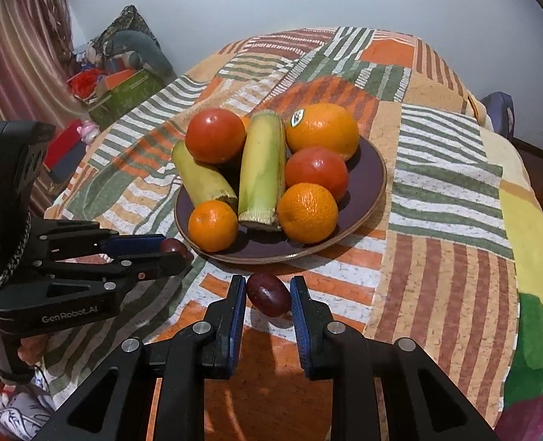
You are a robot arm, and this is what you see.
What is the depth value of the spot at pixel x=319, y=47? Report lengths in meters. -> 0.403
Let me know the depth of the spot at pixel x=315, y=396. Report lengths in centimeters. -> 9.7
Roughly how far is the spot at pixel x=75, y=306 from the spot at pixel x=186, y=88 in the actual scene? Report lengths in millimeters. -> 496
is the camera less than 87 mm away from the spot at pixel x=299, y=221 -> no
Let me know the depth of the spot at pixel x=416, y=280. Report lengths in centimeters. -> 13.1
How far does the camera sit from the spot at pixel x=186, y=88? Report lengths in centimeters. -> 43.3
